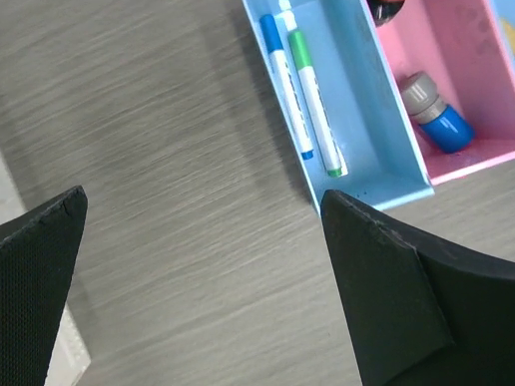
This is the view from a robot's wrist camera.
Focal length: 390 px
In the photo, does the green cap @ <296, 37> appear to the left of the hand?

no

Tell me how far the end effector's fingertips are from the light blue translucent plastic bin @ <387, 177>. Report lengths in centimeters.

~21.4 cm

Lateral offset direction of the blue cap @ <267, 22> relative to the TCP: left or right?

right

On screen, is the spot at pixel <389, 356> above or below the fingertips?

below

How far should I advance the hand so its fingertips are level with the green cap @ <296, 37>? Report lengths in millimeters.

~194 mm

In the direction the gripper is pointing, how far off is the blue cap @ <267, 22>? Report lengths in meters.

~0.204 m

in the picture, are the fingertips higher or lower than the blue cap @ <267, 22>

lower

